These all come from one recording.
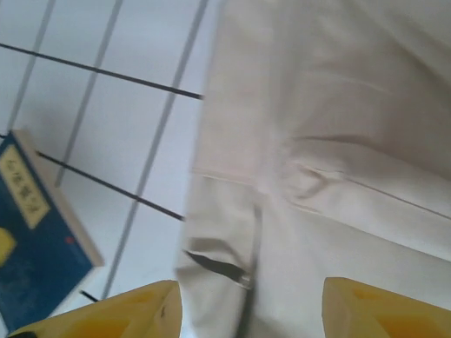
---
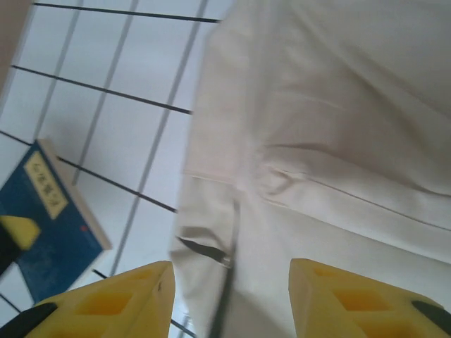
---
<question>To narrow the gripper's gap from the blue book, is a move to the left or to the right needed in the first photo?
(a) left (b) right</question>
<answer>(a)</answer>
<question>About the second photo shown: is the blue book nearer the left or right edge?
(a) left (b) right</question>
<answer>(a)</answer>
